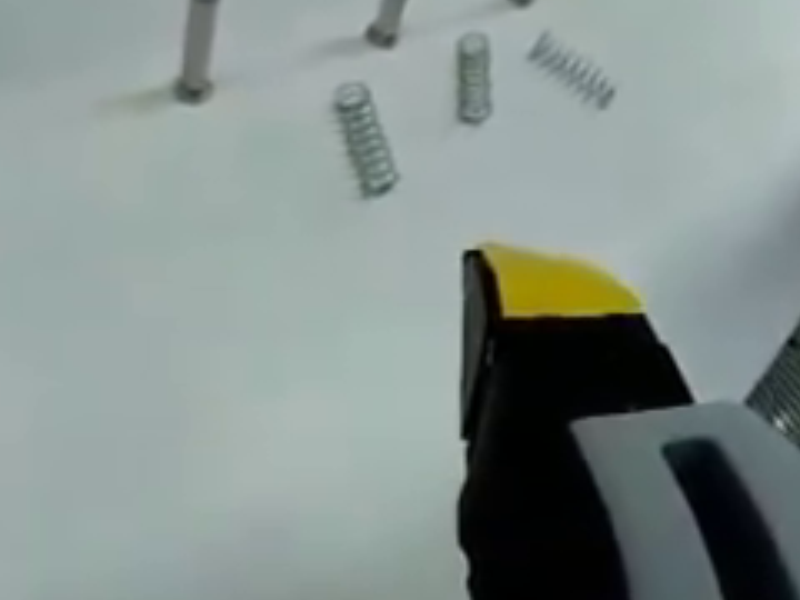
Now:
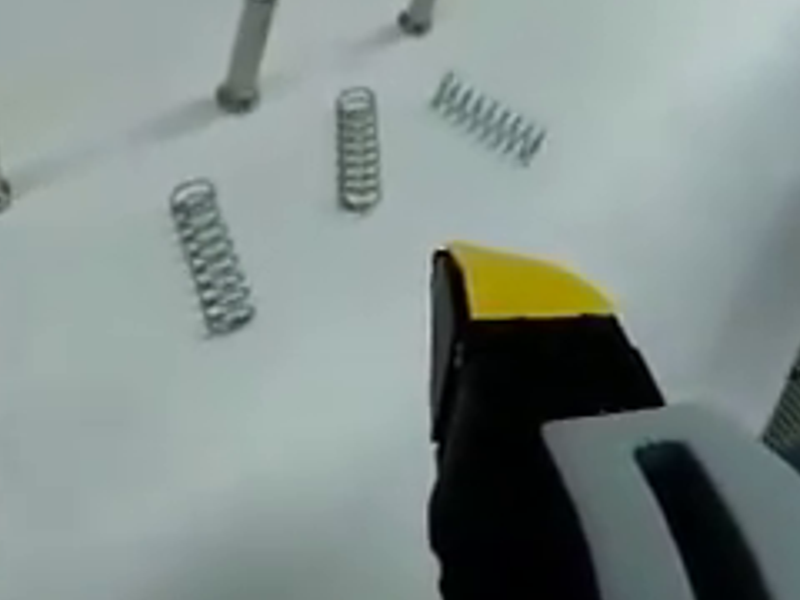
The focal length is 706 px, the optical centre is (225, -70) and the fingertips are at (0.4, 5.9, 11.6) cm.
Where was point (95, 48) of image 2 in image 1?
out of view
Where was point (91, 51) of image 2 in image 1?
out of view
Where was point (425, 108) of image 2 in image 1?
[524, 59]
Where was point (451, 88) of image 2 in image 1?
[546, 45]
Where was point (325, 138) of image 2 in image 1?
[449, 71]
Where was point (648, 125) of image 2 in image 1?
[706, 88]
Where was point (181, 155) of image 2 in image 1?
[338, 73]
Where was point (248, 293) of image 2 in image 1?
[390, 172]
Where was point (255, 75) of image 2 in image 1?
[398, 17]
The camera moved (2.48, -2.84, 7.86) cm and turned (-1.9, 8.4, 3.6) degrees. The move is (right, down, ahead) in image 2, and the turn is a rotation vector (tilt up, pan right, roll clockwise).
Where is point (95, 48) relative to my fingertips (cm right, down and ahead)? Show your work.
In image 1: out of view, so can't triangulate
Estimated depth ≈ 28.9 cm
Right of the camera = (x - centre x) · depth / focal length = (95 - 225) · 28.9 / 706 = -5.3 cm
Down from the camera = (y - centre y) · depth / focal length = (48 - (-70)) · 28.9 / 706 = 4.8 cm
Offset = (right, down, depth) - fingertips = (-5.3, 4.8, 28.9) - (0.4, 5.9, 11.6) = (-5.7, -1.1, 17.3) cm
Is that point where the fingertips would close? no
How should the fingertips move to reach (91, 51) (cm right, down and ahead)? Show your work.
In image 1: out of view, so can't triangulate
Estimated depth ≈ 28.8 cm
Right of the camera ≈ -5.6 cm
Down from the camera ≈ 5.1 cm
Offset = (right, down, depth) - fingertips = (-5.6, 5.1, 28.8) - (0.4, 5.9, 11.6) = (-6.0, -0.8, 17.2) cm
Is that point where the fingertips would close? no
